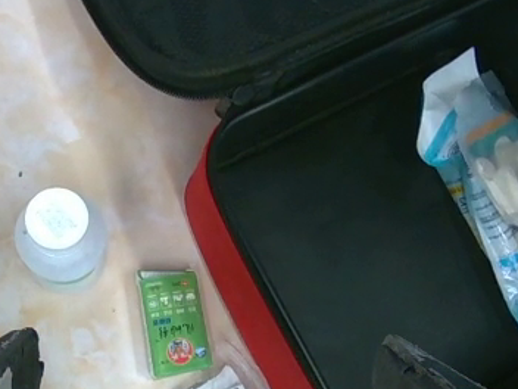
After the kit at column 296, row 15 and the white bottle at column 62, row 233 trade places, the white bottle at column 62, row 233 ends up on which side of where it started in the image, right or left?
right
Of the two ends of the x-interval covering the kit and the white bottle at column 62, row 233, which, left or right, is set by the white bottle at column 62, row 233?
left
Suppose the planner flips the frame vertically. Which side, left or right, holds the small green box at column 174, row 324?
left
